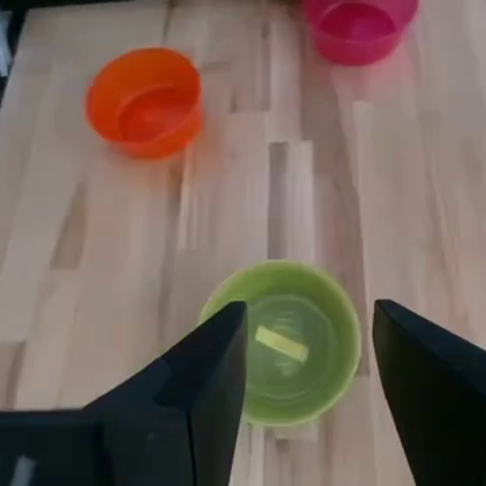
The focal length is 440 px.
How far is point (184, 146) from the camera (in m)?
0.47
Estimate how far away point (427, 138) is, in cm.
44.4
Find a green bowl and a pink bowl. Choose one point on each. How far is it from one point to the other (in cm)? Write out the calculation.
Green bowl: pixel (303, 321), depth ~ 34.8 cm
Pink bowl: pixel (357, 26), depth ~ 50.6 cm
Gap in the image plane ~ 32.2 cm
Depth gap = 50.6 - 34.8 = 15.8 cm
Total distance = sqrt(gap in the image plane**2 + depth gap**2) = sqrt(32.2**2 + 15.8**2) = 35.9 cm
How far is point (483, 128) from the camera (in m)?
0.44
